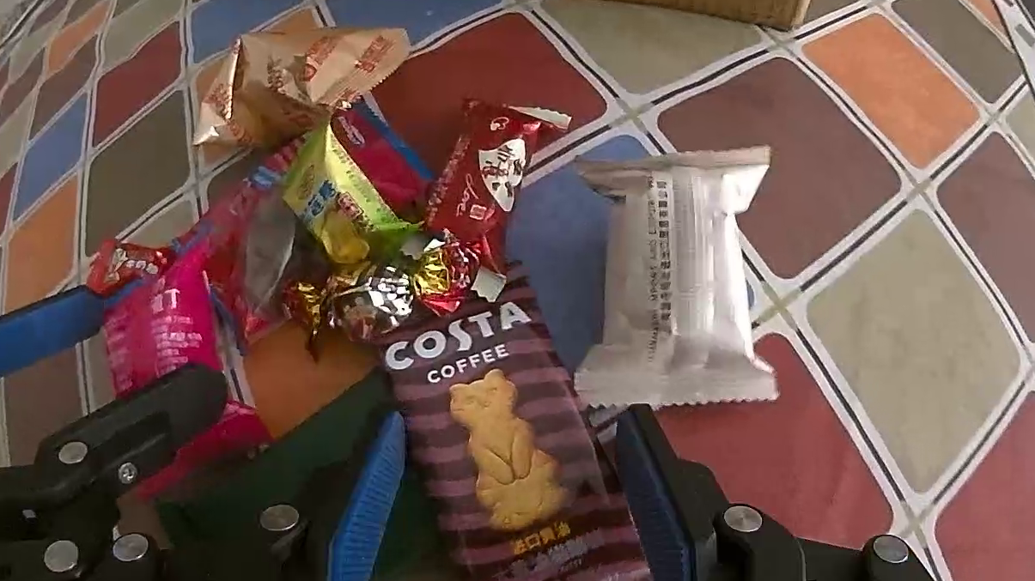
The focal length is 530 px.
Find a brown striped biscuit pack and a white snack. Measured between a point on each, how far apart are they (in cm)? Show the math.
Brown striped biscuit pack: at (533, 517), depth ≈ 10.3 cm
White snack: at (676, 320), depth ≈ 11.3 cm
Offset across the image ≈ 5.2 cm
Depth offset = 11.3 - 10.3 = 1.0 cm
Distance = √(offset across the image² + depth offset²) = √(5.2² + 1.0²) = 5.3 cm
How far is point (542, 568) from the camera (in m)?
0.097
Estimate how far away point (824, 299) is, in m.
0.131
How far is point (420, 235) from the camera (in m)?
0.133
